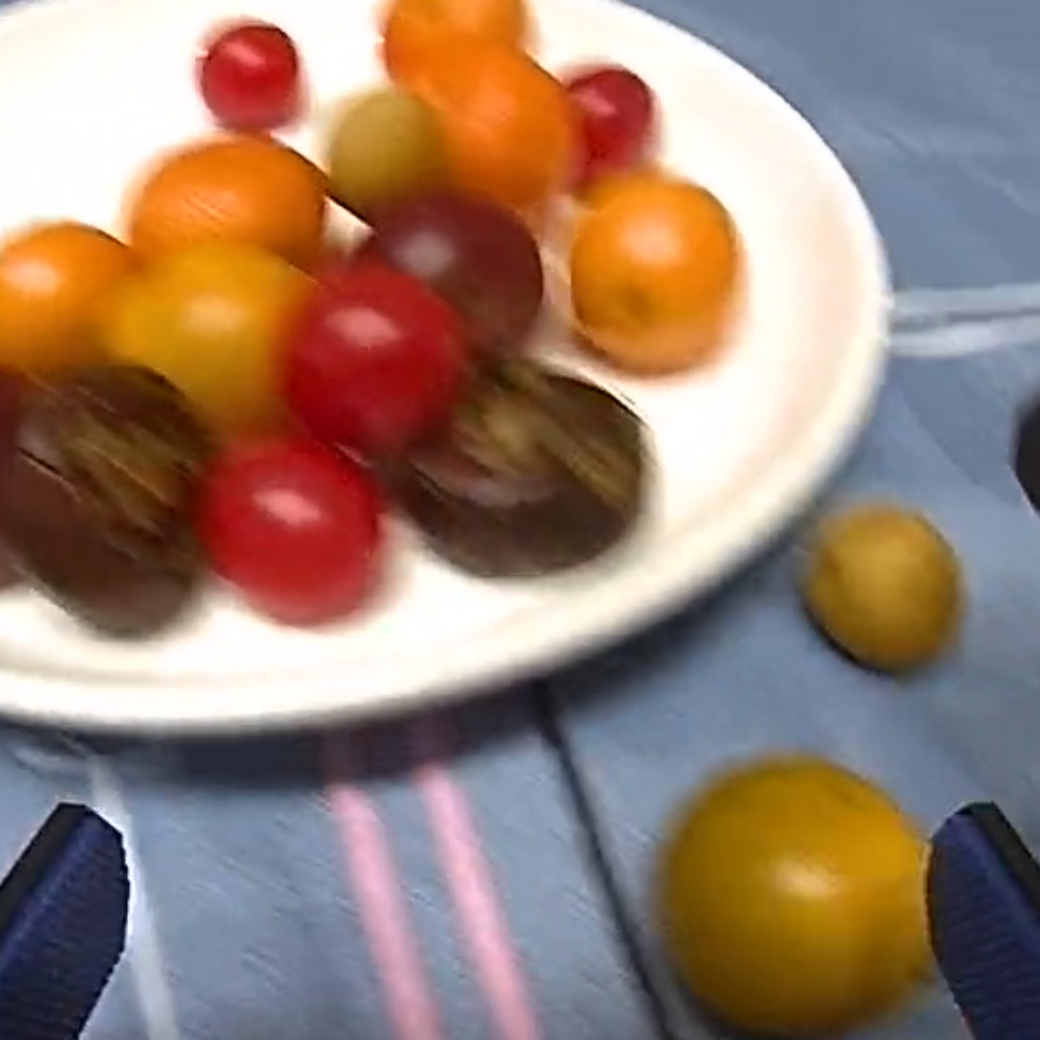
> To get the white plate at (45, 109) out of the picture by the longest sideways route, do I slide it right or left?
Right.
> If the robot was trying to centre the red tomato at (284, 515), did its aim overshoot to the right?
Yes.
